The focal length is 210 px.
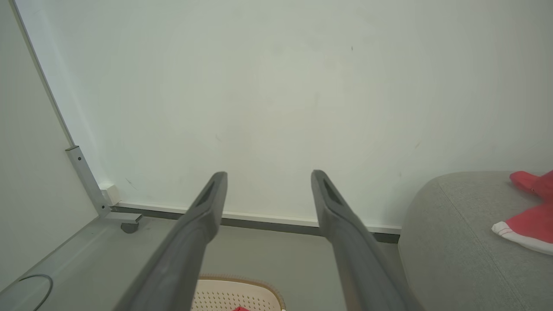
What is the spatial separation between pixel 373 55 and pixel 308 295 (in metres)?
0.607

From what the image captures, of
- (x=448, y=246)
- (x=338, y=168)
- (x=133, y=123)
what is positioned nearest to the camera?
(x=448, y=246)

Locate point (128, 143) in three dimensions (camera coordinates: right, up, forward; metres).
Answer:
(-0.535, 0.104, 0.754)

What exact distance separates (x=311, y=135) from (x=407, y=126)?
235mm

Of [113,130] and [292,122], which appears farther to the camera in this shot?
[113,130]

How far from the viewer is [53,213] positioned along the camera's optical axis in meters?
0.666

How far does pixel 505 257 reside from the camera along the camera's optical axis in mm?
252

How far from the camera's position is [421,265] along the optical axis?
387 mm

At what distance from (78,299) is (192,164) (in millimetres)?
516

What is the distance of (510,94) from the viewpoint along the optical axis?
427mm

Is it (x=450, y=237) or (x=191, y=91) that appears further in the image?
(x=191, y=91)

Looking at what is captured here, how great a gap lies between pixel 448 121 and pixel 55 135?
1148 millimetres

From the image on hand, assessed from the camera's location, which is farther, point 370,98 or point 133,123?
point 133,123

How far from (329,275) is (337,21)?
2.096 feet

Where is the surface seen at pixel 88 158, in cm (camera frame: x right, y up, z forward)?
(-73.4, 5.5, 80.3)

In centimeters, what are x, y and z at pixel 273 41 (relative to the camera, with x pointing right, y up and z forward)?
(-0.7, 31.6, 50.3)

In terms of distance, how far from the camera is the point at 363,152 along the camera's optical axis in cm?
56.3

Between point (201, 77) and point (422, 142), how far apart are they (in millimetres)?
607

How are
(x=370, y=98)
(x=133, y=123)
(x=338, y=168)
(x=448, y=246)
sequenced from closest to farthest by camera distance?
(x=448, y=246)
(x=370, y=98)
(x=338, y=168)
(x=133, y=123)

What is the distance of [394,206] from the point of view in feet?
1.992

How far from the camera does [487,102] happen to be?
0.445 m

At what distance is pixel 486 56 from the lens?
0.411 meters

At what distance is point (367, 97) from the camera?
50.4cm
